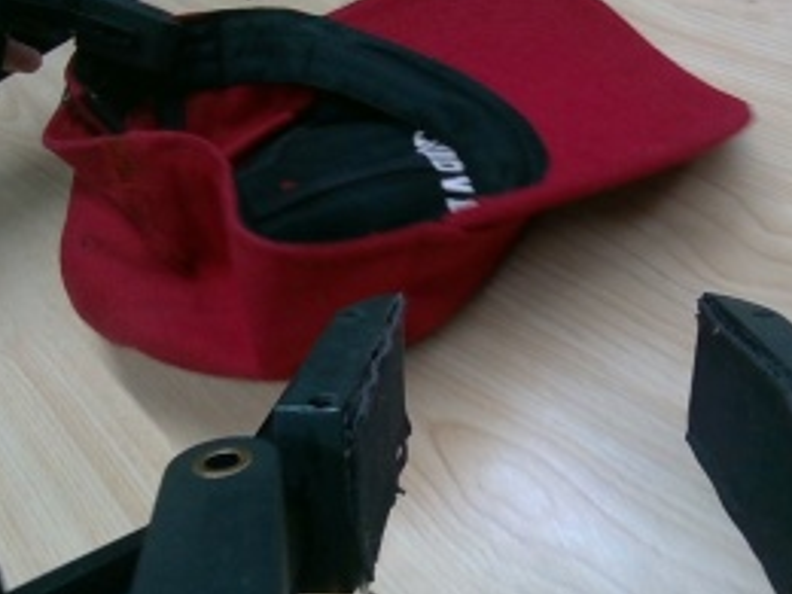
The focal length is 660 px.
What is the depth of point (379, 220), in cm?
23.4
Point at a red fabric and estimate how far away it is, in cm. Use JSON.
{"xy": [217, 297], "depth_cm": 22.9}
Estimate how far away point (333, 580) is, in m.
0.076
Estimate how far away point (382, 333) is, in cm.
9.1
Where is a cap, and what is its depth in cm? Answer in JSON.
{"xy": [324, 175], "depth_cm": 25.5}
